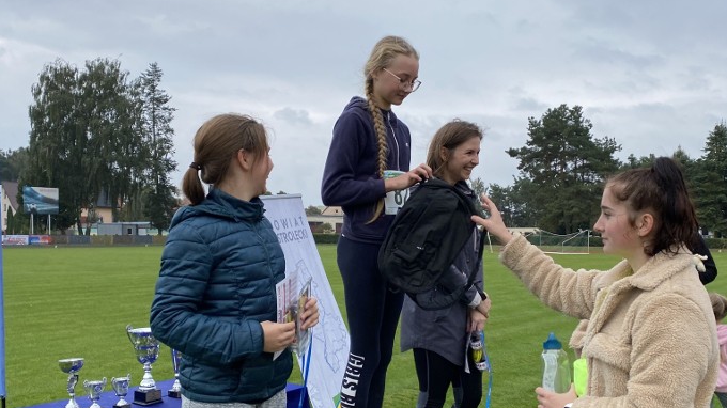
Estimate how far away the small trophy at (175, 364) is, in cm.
362.3
